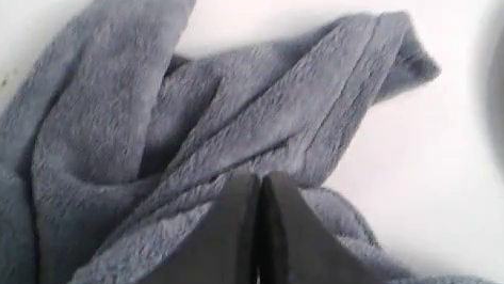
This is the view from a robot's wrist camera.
Q1. What is the remaining forward travel for the fingers to reach the towel at pixel column 113, row 148, in mm?
A1. 162 mm

Q2. How much lateral travel brings the tool tip in line with the towel at pixel column 113, row 148, in mm?
A2. left: 78 mm

